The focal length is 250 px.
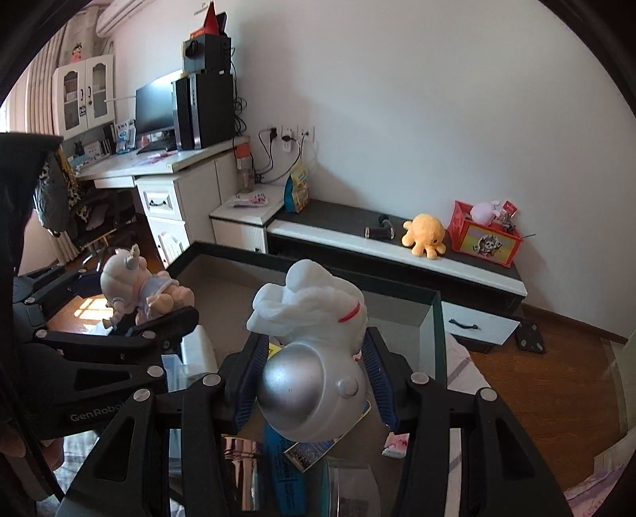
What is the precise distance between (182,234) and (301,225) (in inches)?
20.96

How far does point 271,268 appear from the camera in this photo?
0.854 feet

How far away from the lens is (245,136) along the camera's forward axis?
113.2 centimetres

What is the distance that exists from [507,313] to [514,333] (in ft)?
1.453

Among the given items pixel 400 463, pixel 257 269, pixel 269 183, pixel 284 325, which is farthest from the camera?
pixel 269 183

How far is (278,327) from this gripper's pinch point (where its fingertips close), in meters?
0.044

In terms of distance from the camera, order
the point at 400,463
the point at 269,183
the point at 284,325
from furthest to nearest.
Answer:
the point at 269,183
the point at 400,463
the point at 284,325

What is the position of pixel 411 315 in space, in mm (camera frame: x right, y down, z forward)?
(104, 46, 243)

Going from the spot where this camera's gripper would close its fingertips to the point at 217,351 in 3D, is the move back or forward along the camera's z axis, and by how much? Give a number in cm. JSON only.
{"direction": "forward", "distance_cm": 9.0}

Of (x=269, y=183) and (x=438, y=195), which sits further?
(x=269, y=183)

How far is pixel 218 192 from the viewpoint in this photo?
1.071 meters

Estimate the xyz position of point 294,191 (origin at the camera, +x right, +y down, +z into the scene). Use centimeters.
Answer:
(-8.6, -36.9, 107.4)

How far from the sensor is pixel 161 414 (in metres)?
0.057

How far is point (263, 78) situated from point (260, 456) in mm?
1363

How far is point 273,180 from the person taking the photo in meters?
1.241

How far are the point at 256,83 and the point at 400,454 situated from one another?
1.398m

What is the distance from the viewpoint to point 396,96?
817mm

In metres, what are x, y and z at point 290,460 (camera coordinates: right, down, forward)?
(-0.015, 0.126, 0.128)

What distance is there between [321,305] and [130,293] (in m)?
0.126

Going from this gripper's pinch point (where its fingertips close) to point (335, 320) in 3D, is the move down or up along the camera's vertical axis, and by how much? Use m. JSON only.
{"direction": "up", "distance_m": 0.018}

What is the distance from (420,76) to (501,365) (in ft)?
4.659

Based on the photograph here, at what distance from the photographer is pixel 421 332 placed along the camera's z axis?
0.240 metres

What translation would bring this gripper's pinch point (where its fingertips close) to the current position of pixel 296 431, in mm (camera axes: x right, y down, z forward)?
(-7, 23, -52)

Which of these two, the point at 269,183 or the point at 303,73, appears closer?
the point at 303,73

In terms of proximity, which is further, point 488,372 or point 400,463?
point 488,372

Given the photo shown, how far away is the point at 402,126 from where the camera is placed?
0.894 meters

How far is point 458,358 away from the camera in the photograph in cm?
21.8
